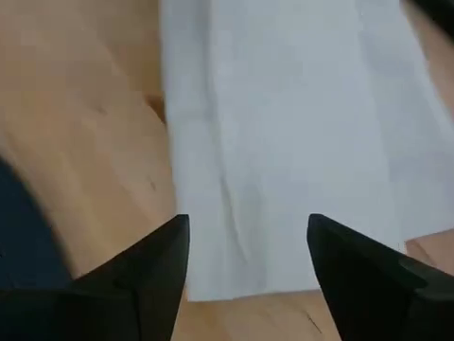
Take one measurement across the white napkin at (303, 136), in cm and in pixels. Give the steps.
True size: about 20.5 cm
Opposite edges: (172, 152), (451, 119)
Size in the image = sqrt((451 - 172)^2 + (152 - 119)^2) = 281 px
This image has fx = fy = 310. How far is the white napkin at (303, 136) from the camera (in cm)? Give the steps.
Distance = focal length * true size / size in the image = 310 * 20.5 / 281 = 22.6 cm
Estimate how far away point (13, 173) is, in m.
0.184
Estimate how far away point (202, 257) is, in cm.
18.4
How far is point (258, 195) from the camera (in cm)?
19.7
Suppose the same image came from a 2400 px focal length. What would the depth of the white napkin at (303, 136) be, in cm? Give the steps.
Distance = focal length * true size / size in the image = 2400 * 20.5 / 281 = 175.1 cm
